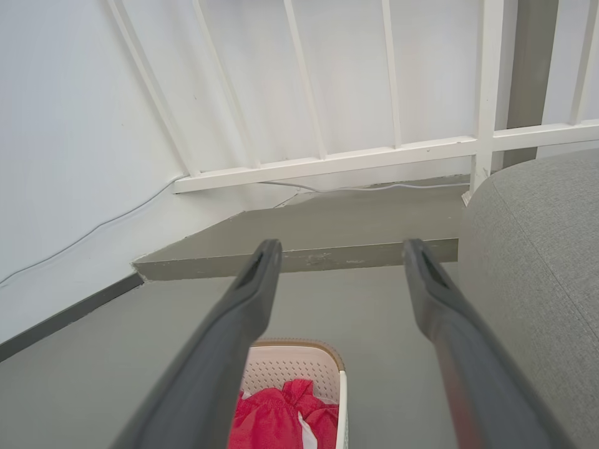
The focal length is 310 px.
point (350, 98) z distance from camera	0.912 m
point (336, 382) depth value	0.456 m
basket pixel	(300, 365)
